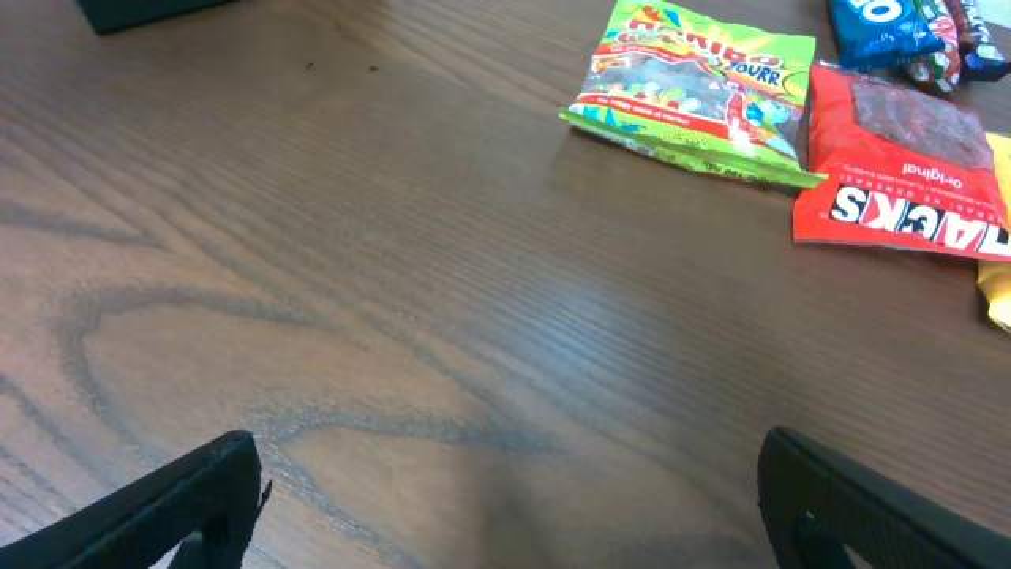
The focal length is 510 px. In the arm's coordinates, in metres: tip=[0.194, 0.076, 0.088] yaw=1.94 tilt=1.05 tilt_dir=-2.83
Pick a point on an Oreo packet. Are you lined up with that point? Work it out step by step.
Oreo packet: pixel (886, 37)
Spot straight below the gripper: (471, 551)
Error right in the picture ≈ 0.269 m
Error up in the picture ≈ 0.316 m
Picture right, in the arm's axes = (cos(yaw), sin(yaw)) = (cos(1.94), sin(1.94)) = (-0.361, 0.933)
Picture up, in the arm's axes = (-sin(yaw), cos(yaw)) = (-0.933, -0.361)
Move = error right × picture right + error up × picture up = 0.269 × (-0.361, 0.933) + 0.316 × (-0.933, -0.361) = (-0.392, 0.137) m
Target = tip + move = (0.194, 0.076) + (-0.392, 0.137) = (-0.198, 0.213) m
Length of the move = √((-0.392)² + 0.137²) = 0.415 m
Lined up (within 0.02 m)? 0.415 ≥ 0.02, so no
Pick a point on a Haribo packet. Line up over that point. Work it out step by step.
Haribo packet: pixel (692, 95)
Spot straight below the gripper: (471, 551)
Error right in the picture ≈ 0.114 m
Error up in the picture ≈ 0.231 m
Picture right, in the arm's axes = (cos(yaw), sin(yaw)) = (cos(1.94), sin(1.94)) = (-0.361, 0.933)
Picture up, in the arm's axes = (-sin(yaw), cos(yaw)) = (-0.933, -0.361)
Move = error right × picture right + error up × picture up = 0.114 × (-0.361, 0.933) + 0.231 × (-0.933, -0.361) = (-0.257, 0.023) m
Target = tip + move = (0.194, 0.076) + (-0.257, 0.023) = (-0.063, 0.099) m
Length of the move = √((-0.257)² + 0.023²) = 0.258 m
Lined up before moving (within 0.02 m)? 0.258 ≥ 0.02, so no
